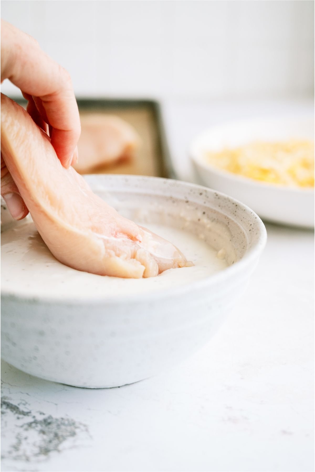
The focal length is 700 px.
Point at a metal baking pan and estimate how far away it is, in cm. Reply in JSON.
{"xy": [145, 129], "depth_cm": 103.8}
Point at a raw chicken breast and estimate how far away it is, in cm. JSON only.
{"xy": [104, 141], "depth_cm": 90.0}
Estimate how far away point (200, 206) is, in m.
0.594
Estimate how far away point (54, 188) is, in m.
0.529
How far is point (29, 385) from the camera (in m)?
0.535
